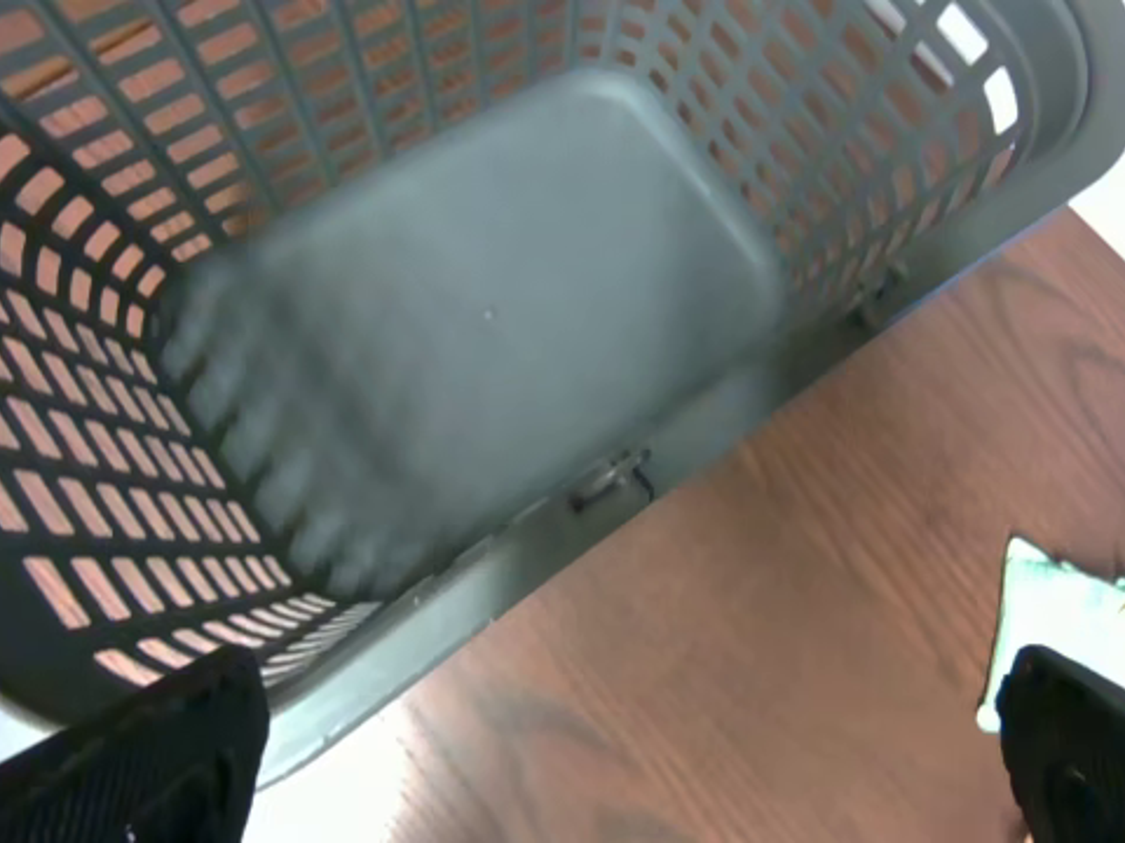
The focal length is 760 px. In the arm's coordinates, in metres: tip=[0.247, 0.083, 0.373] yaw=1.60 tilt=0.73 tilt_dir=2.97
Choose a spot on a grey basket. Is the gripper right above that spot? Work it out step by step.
Grey basket: at (270, 429)
Going straight down, the gripper lands at: (507, 633)
Offset right in the picture ≈ -0.149 m
Offset up in the picture ≈ 0.117 m
Picture right, in the arm's axes = (cos(yaw), sin(yaw)) = (cos(1.60), sin(1.60)) = (-0.029, 1.000)
Picture up, in the arm's axes = (-sin(yaw), cos(yaw)) = (-1.000, -0.029)
Move = offset right × picture right + offset up × picture up = -0.149 × (-0.029, 1.000) + 0.117 × (-1.000, -0.029) = (-0.113, -0.152) m
Target = tip + move = (0.247, 0.083) + (-0.113, -0.152) = (0.134, -0.069) m
Length of the move = √((-0.113)² + (-0.152)²) = 0.189 m
Lined up (within 0.02 m)? 0.189 ≥ 0.02, so no
